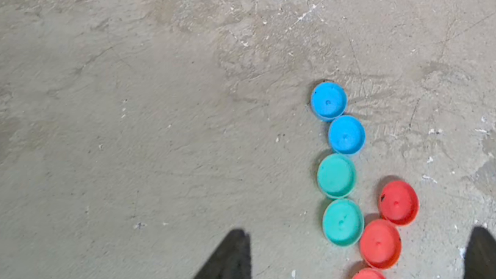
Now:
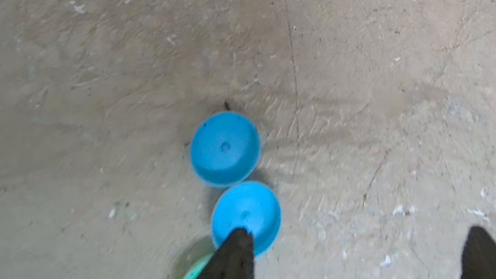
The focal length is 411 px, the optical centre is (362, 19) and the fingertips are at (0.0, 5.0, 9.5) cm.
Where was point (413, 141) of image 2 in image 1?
[432, 93]
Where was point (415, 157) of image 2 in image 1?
[436, 102]
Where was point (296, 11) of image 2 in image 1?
[351, 32]
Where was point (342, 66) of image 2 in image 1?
[382, 57]
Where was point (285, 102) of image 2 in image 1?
[355, 79]
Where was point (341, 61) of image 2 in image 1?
[381, 55]
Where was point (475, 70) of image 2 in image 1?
[462, 51]
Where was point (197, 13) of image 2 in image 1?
[301, 39]
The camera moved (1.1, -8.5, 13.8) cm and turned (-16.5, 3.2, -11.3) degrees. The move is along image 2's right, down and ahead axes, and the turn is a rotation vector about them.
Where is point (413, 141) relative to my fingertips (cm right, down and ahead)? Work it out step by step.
Same point in image 1: (432, 93)
Lens distortion: small
Corrected for the turn = (432, 93) rotated by (16.5, -3.2, 11.3) degrees = (404, -16)
Disparity in y = -16 − 141 = -157 px
Pixels from centre = -16 − 19 = -35 px
Depth = (focal length × move down − pixels from centre × move ahead) ÷ disparity = (411 × (-8.5) − (-35) × 13.8) ÷ (-157) = (-3493.5 − (-483)) ÷ (-157) = -3010.5 ÷ (-157) = 19.2 cm
Right of the camera ≈ 2.4 cm
Down from the camera ≈ 5.3 cm
From the fingertips = (right, down, depth) − fingertips = (2.4, 5.3, 19.2) − (0.0, 5.0, 9.5) = (2.4, 0.3, 9.7) cm
Would closing now pinch that exact spot? no
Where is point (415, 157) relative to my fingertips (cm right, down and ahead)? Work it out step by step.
Same point in image 1: (436, 102)
Lens distortion: small
Corrected for the turn = (436, 102) rotated by (16.5, -3.2, 11.3) degrees = (406, -7)
Disparity in y = -7 − 157 = -164 px
Pixels from centre = -7 − 19 = -26 px
Depth = (focal length × move down − pixels from centre × move ahead) ÷ disparity = (411 × (-8.5) − (-26) × 13.8) ÷ (-164) = (-3493.5 − (-358.8)) ÷ (-164) = -3134.7 ÷ (-164) = 19.1 cm
Right of the camera ≈ 2.5 cm
Down from the camera ≈ 6.0 cm
From the fingertips = (right, down, depth) − fingertips = (2.5, 6.0, 19.1) − (0.0, 5.0, 9.5) = (2.5, 1.0, 9.6) cm
Would closing now pinch that exact spot? no
